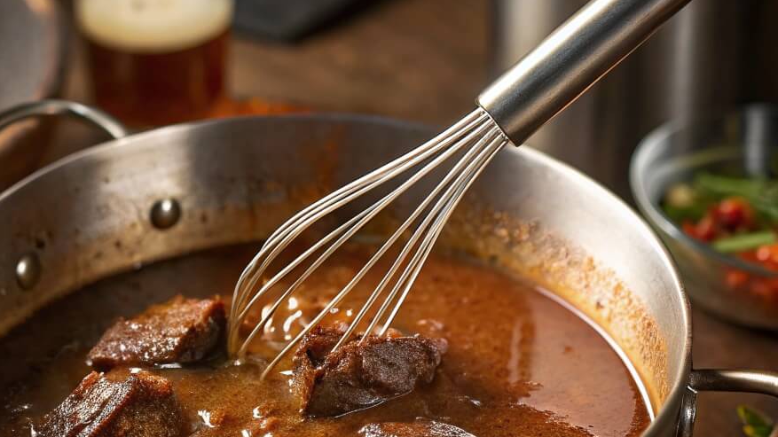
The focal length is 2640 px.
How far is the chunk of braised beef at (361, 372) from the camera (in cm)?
87.9
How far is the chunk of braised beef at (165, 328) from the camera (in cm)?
90.1
